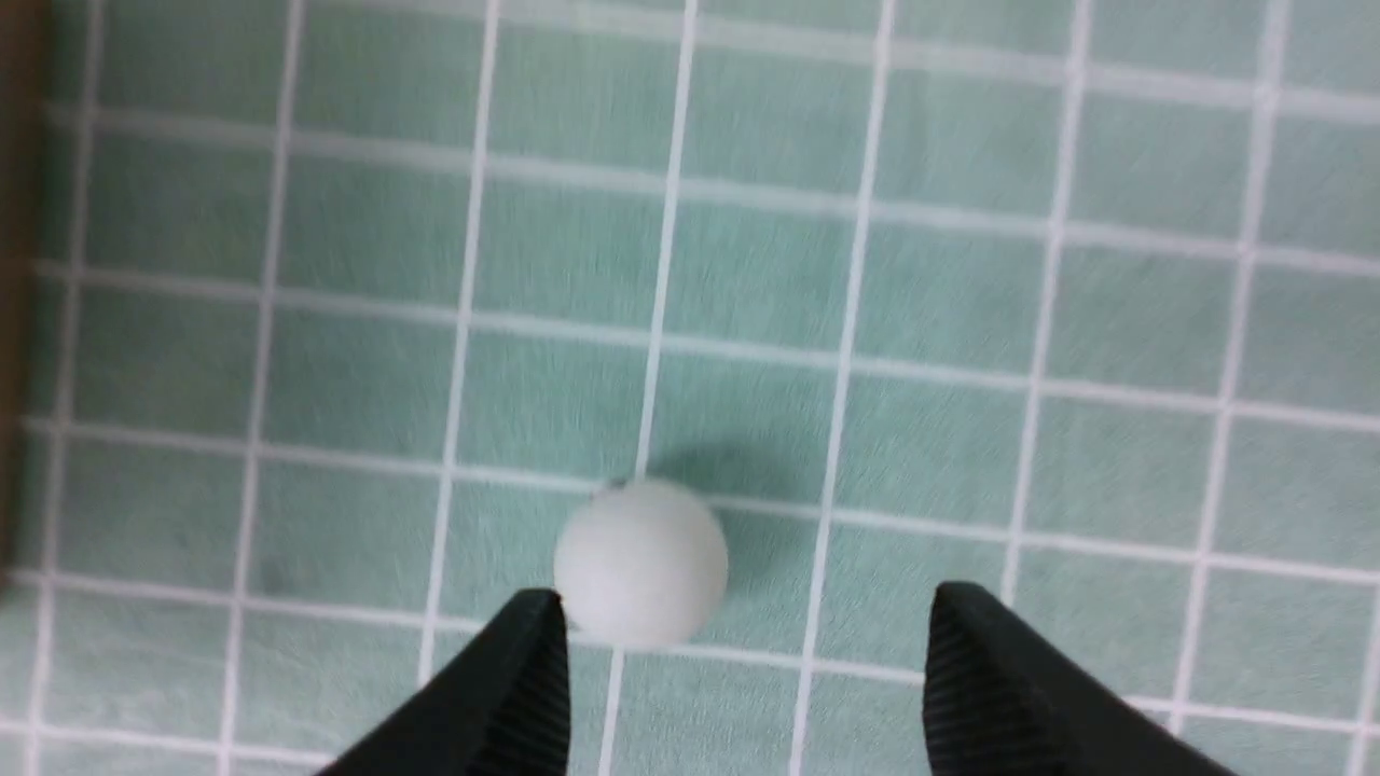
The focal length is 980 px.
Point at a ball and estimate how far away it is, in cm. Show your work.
Position in the image: (640, 562)
Edge pixels: (553, 563), (728, 563)
Span in pixels = 728 − 553 = 175 px
Actual span ≈ 4.1 cm
Distance = focal length × actual span ÷ span in pixels = 980 × 4.1 ÷ 175 = 23.0 cm
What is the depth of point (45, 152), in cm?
24.6
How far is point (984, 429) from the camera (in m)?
0.25
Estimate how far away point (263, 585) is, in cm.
25.2
